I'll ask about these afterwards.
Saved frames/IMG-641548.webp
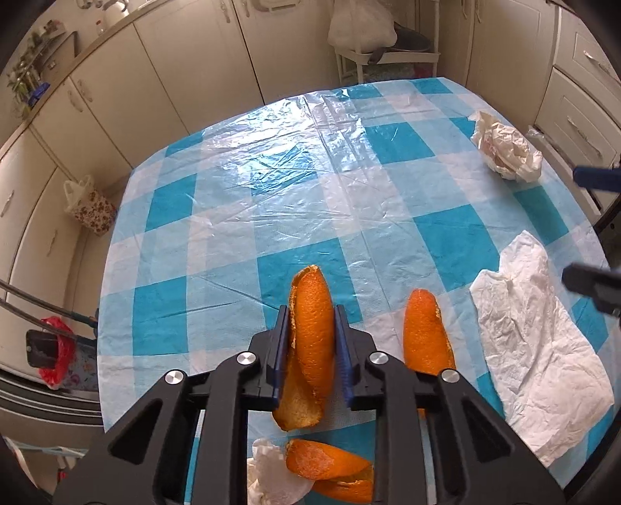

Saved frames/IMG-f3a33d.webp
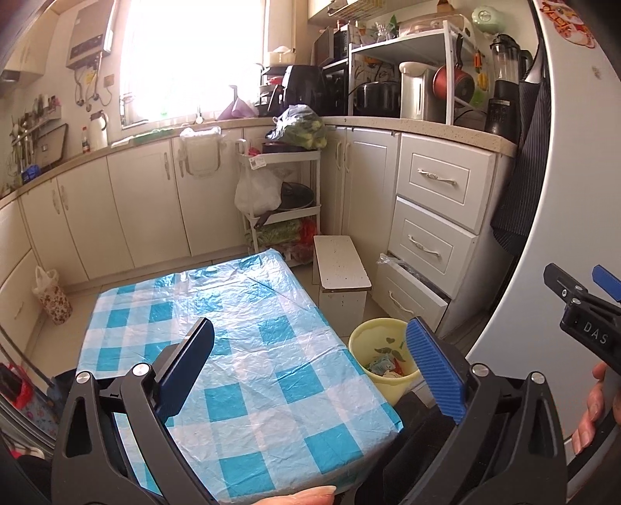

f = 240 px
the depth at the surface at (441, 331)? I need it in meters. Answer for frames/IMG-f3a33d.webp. Roughly 0.705 m from the viewpoint.
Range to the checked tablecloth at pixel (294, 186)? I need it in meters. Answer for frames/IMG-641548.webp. Somewhere near 0.182 m.
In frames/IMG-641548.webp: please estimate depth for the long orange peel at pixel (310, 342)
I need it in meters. Roughly 0.104 m from the viewpoint.
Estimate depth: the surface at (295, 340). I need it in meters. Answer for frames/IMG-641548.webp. Roughly 0.107 m.
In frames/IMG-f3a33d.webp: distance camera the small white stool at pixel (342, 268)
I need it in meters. About 0.860 m.
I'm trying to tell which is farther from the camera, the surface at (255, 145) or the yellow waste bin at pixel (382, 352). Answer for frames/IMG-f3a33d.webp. The surface at (255, 145) is more distant.
